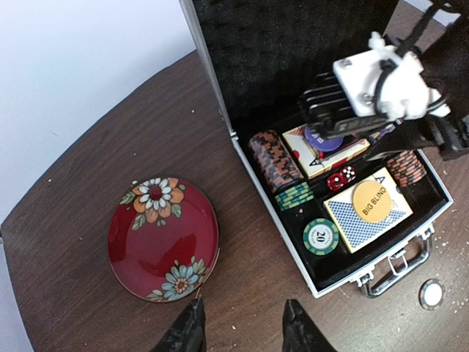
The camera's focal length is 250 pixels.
The metal handle sits 22 cm from the gripper's fingertips.
Looking down the gripper's axis, the fingertips are behind the red die seen at (335, 181) by 18 cm.
To reach the chip seen at (321, 232), the hand has to go right.
The left/right displacement of the red die seen at (335, 181) relative to the tool tip is 11 cm right.
Along the tool axis, the chip seen at (321, 232) sits beyond the tool tip by 15 cm.
